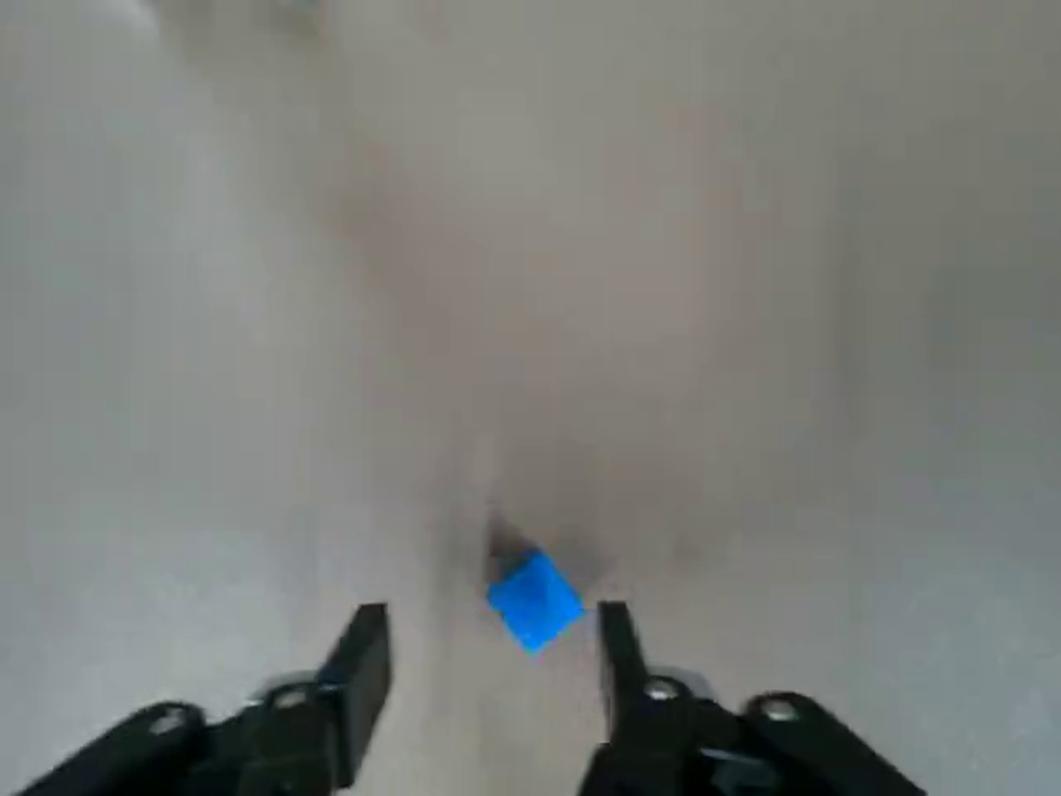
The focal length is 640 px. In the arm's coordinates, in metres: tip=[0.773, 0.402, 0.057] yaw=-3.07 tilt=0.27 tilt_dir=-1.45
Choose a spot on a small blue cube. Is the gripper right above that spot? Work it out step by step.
Small blue cube: pixel (536, 601)
Where the gripper would land: (505, 606)
Error right in the picture ≈ 0.009 m
Error up in the picture ≈ 0.001 m
Picture right, in the arm's axes = (cos(yaw), sin(yaw)) = (cos(-3.07), sin(-3.07)) = (-0.997, -0.072)
Picture up, in the arm's axes = (-sin(yaw), cos(yaw)) = (0.072, -0.997)
Move = error right × picture right + error up × picture up = 0.009 × (-0.997, -0.072) + 0.001 × (0.072, -0.997) = (-0.009, -0.002) m
New position = tip + move = (0.773, 0.402) + (-0.009, -0.002) = (0.764, 0.400) m
Distance to move = √((-0.009)² + (-0.002)²) = 0.009 m
Lined up (within 0.02 m)? 0.009 < 0.02, so yes
